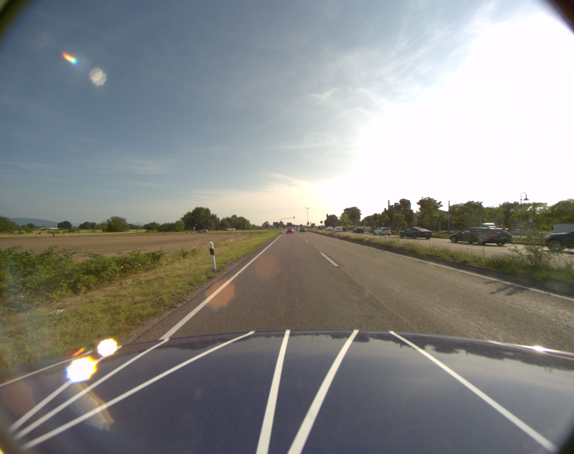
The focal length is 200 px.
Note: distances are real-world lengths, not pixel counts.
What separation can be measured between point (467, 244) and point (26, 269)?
88.9 ft

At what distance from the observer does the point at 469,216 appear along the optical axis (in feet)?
173

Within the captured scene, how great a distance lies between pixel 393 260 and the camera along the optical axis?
30.5 feet

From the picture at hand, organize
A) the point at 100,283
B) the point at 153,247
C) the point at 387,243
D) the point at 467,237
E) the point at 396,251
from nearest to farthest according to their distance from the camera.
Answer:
the point at 100,283 → the point at 396,251 → the point at 387,243 → the point at 467,237 → the point at 153,247

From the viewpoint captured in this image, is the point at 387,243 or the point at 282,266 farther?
the point at 387,243

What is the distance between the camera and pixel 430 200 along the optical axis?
1260 inches

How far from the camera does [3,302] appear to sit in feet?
16.5

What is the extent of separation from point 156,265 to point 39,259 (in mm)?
4374

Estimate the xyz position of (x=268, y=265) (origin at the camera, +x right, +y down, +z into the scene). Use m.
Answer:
(-0.86, 1.58, 8.90)

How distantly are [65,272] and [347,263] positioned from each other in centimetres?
1081

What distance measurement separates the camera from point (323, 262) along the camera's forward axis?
9.14m

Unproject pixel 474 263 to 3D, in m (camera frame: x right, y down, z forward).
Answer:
(6.47, 1.17, 6.99)

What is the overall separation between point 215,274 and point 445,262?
862 cm

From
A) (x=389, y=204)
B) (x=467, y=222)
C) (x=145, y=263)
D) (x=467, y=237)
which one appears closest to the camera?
(x=145, y=263)

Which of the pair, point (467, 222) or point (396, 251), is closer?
point (396, 251)

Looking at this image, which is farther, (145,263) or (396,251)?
(396,251)

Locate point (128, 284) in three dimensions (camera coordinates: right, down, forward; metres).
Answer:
(-5.46, 1.87, 6.88)

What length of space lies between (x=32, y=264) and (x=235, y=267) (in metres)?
8.20

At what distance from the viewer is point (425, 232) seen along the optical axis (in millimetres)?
23603

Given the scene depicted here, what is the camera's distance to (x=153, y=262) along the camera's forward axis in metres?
9.99

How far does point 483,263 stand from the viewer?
675 centimetres

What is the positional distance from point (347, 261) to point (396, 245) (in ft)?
13.8

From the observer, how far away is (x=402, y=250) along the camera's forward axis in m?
10.6
